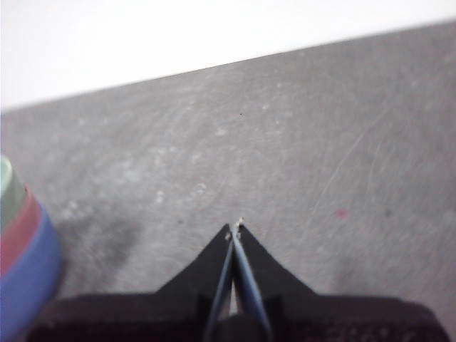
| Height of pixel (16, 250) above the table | 7.8 centimetres. |
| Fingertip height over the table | 11.9 centimetres. |
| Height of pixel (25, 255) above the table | 7.0 centimetres. |
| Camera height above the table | 21.4 centimetres. |
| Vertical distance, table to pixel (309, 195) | 0.0 centimetres. |
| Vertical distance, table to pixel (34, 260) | 6.0 centimetres. |
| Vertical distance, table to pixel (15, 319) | 3.6 centimetres. |
